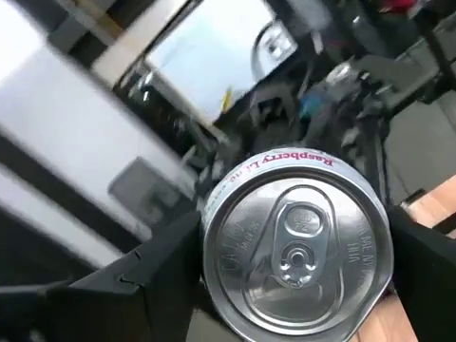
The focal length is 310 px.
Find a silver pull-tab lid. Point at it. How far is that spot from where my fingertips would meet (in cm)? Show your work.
Where the fingertips would meet: at (300, 223), depth ≈ 10.9 cm
Silver pull-tab lid: at (295, 241), depth ≈ 8.9 cm
Forward = object depth - fingertip depth = 8.9 - 10.9 = -2.0 cm
Right of the fingertips ≈ -0.3 cm
Down from the fingertips ≈ 0.2 cm
Total distance = √(forward² + right² + down²) = √((-2.0)² + (-0.3)² + 0.2²) = 2.0 cm
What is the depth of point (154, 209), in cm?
318.6
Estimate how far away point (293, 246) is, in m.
0.089
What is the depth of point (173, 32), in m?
2.888
